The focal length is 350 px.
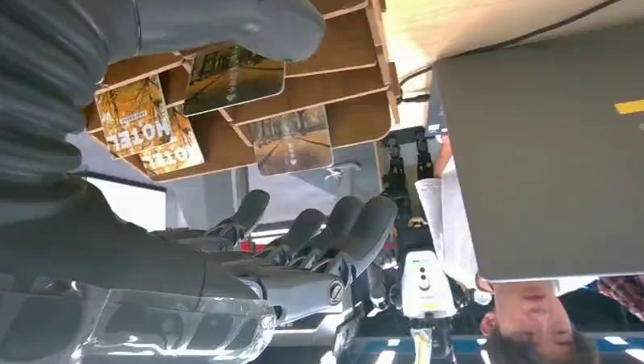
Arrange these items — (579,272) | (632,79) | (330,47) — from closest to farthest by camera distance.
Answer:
1. (330,47)
2. (579,272)
3. (632,79)

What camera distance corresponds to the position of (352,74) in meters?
0.20

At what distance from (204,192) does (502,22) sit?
1.24 m

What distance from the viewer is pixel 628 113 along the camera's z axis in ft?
0.98

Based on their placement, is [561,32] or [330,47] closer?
[330,47]

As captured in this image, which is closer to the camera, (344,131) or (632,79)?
(344,131)

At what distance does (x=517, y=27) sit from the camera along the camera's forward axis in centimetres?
35.1

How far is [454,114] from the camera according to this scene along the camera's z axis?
34.7cm

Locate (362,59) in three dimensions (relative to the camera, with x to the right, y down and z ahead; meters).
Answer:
(0.021, -0.063, 0.182)

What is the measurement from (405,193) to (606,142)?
1896 mm

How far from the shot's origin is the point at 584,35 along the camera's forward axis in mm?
358

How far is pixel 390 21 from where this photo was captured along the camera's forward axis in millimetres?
317

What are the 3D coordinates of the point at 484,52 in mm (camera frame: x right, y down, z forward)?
(177, -142, 382)

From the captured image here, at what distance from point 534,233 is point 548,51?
20.8cm

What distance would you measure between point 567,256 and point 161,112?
298 millimetres

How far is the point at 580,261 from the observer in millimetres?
251

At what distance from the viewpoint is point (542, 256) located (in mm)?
260

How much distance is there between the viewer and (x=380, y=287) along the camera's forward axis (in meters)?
2.14

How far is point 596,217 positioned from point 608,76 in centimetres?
15.1

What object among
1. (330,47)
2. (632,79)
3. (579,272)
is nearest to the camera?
(330,47)

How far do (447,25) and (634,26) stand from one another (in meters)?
0.19

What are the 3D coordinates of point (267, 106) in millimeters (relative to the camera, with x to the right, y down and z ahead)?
(-34, -47, 216)
